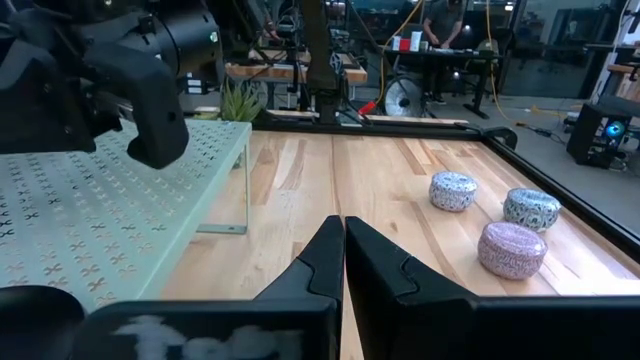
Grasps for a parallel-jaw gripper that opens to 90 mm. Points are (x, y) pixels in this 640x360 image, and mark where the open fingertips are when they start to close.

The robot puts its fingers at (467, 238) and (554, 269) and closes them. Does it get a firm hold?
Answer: Yes

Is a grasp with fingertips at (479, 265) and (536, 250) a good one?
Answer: Yes

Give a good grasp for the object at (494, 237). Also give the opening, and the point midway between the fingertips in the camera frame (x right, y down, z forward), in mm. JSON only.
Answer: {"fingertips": [[468, 240], [551, 275]], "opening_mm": 86, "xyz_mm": [208, 88, 357]}

